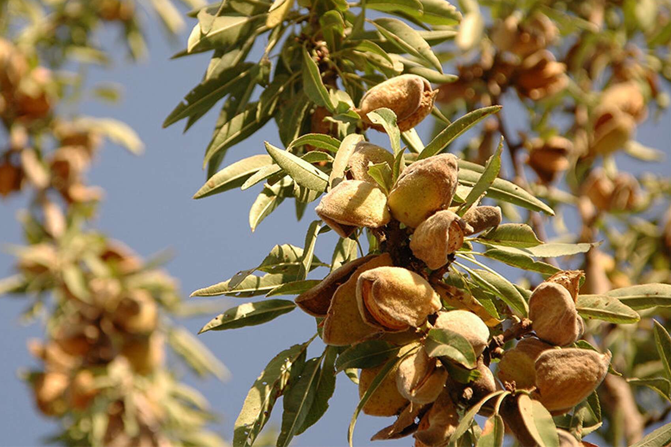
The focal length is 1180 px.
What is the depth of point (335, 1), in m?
0.541
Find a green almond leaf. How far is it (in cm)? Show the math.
Location: (546, 249)
Edges: (476, 241), (598, 244)
Size in the image = √((598 − 476)² + (244 − 241)²) = 122 px
Actual size ≈ 4.9 cm
Depth = focal length × actual size ÷ size in the image = 1180 × 4.9 ÷ 122 = 47.4 cm
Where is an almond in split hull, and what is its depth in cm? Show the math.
Location: (348, 311)
Edges: (335, 345), (380, 255)
Size in the image = √((380 − 335)² + (345 − 255)²) = 101 px
Actual size ≈ 3.8 cm
Depth = focal length × actual size ÷ size in the image = 1180 × 3.8 ÷ 101 = 44.4 cm
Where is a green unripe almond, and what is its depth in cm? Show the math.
Location: (424, 189)
Edges: (395, 219), (455, 156)
Size in the image = √((455 − 395)² + (219 − 156)²) = 87 px
Actual size ≈ 3.2 cm
Depth = focal length × actual size ÷ size in the image = 1180 × 3.2 ÷ 87 = 43.4 cm
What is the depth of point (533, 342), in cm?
44.7
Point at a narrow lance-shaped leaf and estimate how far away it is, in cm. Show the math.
Location: (246, 286)
Edges: (190, 294), (296, 278)
Size in the image = √((296 − 190)² + (294 − 278)²) = 107 px
Actual size ≈ 4.4 cm
Depth = focal length × actual size ÷ size in the image = 1180 × 4.4 ÷ 107 = 48.5 cm
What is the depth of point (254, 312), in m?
0.507
